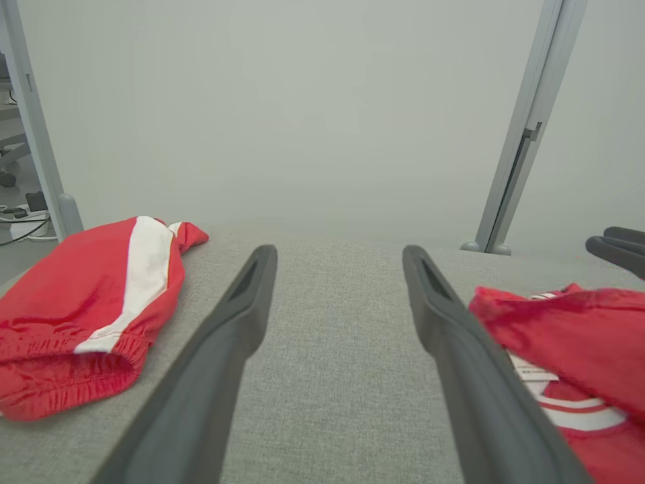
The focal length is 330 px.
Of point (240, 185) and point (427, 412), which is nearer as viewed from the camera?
point (427, 412)

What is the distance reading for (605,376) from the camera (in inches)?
7.91

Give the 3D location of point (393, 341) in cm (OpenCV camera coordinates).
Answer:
(5.7, 7.9, 26.0)

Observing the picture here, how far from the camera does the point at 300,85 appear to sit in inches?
23.75

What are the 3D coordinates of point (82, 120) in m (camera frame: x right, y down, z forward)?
(-0.505, -0.256, 0.713)

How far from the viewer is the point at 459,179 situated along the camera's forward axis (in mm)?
633

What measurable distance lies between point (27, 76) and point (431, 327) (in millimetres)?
958

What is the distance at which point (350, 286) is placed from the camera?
0.326 m

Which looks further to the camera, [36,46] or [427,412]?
[36,46]

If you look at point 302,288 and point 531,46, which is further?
point 531,46

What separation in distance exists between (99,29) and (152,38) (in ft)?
0.351

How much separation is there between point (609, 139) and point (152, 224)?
2.464ft

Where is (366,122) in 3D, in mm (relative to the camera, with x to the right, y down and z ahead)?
(85, -226, 613)

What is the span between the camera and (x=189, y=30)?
0.593m

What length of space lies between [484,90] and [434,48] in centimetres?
11.6

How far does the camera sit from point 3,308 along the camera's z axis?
244mm

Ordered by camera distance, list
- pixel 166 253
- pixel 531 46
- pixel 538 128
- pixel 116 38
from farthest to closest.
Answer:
1. pixel 116 38
2. pixel 538 128
3. pixel 531 46
4. pixel 166 253

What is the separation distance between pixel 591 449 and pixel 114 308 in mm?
338

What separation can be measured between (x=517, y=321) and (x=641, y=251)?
107mm

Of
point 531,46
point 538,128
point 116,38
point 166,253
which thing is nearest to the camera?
point 166,253

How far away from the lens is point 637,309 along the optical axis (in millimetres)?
232

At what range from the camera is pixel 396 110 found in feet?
1.948

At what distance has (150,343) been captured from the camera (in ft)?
0.786
